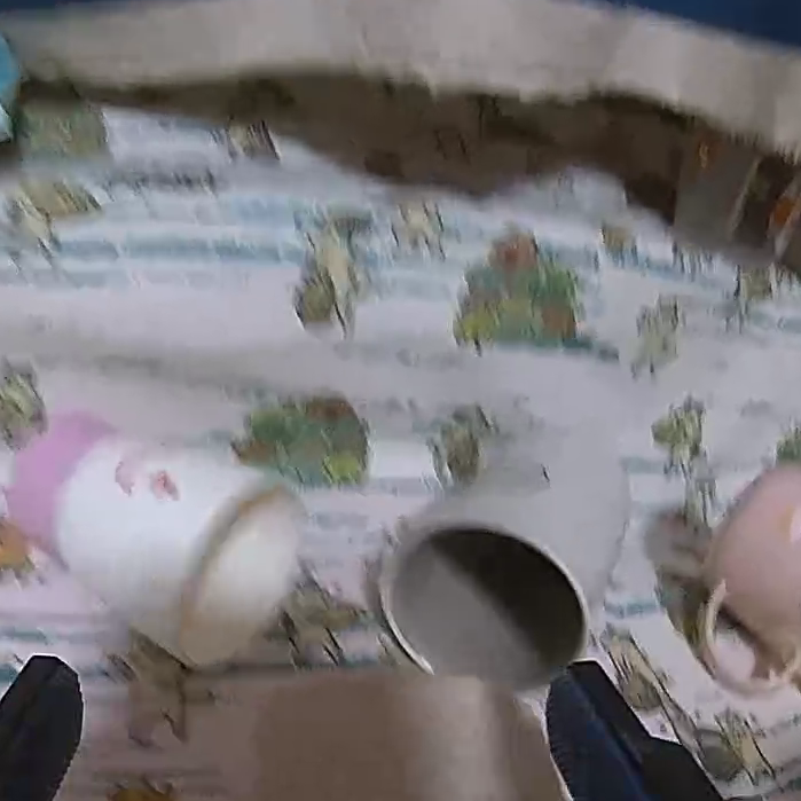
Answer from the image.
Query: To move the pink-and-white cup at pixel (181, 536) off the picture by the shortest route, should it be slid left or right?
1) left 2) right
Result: 1) left
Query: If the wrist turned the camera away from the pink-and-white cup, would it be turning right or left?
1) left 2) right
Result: 2) right
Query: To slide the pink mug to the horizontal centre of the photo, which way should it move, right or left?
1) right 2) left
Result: 2) left
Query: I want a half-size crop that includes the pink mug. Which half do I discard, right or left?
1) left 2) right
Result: 1) left
